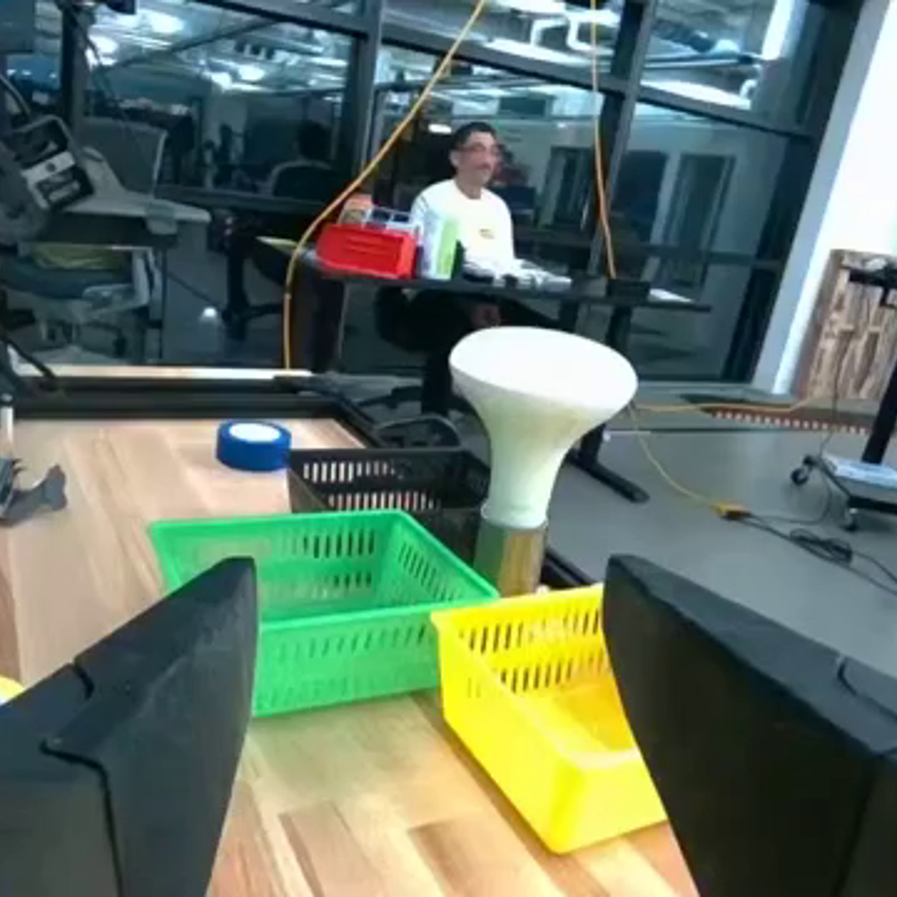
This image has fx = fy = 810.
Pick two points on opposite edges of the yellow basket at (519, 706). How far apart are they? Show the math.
Physical size ≈ 11.3 cm
Edges: (508, 600), (577, 845)
Size in pixels = sqrt((577 - 508)^2 + (845 - 600)^2) = 255 px
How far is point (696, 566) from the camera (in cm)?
280.2
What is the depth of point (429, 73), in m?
3.754
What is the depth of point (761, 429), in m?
4.478
